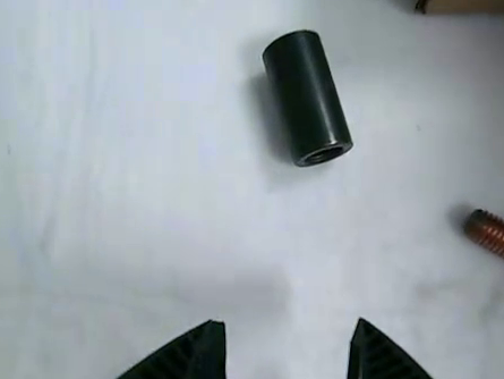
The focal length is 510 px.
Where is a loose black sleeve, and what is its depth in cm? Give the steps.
Pixel: (306, 97)
Endpoints: (285, 34), (326, 161)
Size in pixels = sqrt((326 - 285)^2 + (161 - 34)^2) = 133 px
True size: about 4.0 cm
Depth = focal length * true size / size in pixels = 510 * 4.0 / 133 = 15.3 cm
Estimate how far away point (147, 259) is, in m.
0.166
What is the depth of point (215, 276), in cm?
16.5
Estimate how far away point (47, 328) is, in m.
0.164
